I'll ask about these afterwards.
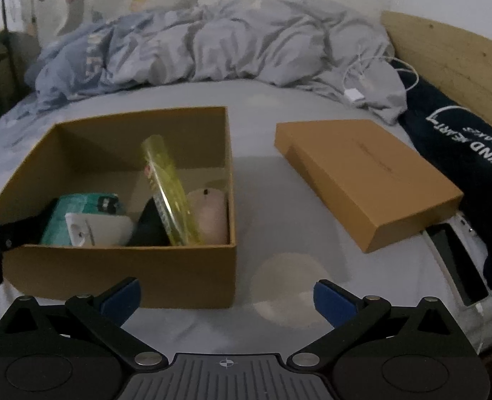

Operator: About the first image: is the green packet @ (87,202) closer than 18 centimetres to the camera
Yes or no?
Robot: No
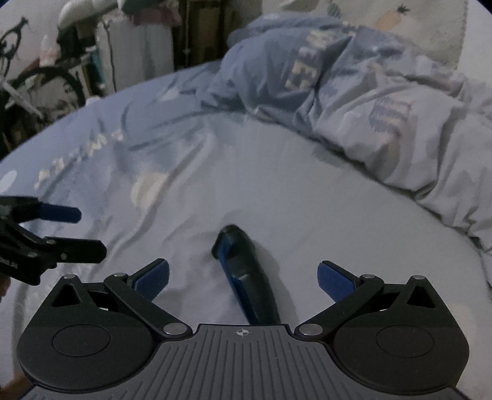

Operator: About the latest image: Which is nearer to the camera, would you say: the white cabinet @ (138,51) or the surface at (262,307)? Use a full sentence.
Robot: Between the white cabinet @ (138,51) and the surface at (262,307), the one that comes first in depth is the surface at (262,307).
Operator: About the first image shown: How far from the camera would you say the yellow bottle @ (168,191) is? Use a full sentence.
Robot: The yellow bottle @ (168,191) lies at roughly 30.7 centimetres from the camera.
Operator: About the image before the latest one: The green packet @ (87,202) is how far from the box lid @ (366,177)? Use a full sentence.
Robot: Going straight from the box lid @ (366,177) to the green packet @ (87,202) covers 39.4 centimetres.
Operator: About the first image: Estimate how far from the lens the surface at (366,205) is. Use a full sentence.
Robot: Along the camera's viewing axis, the surface at (366,205) is 32.8 centimetres out.
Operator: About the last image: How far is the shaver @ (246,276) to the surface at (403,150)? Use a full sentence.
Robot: From the shaver @ (246,276) to the surface at (403,150) it is 37.0 centimetres.
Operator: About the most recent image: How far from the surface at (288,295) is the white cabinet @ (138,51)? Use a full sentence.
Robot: The distance from the white cabinet @ (138,51) to the surface at (288,295) is 113.6 centimetres.
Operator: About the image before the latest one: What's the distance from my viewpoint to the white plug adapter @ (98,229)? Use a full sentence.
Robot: The distance between the lens and the white plug adapter @ (98,229) is 23.6 centimetres.
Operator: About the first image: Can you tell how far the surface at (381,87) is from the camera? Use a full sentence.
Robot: The camera is separated from the surface at (381,87) by 75.8 centimetres.
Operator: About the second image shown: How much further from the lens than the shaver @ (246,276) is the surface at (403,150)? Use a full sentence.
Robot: Relative to the shaver @ (246,276), the surface at (403,150) is further back by 10.5 centimetres.
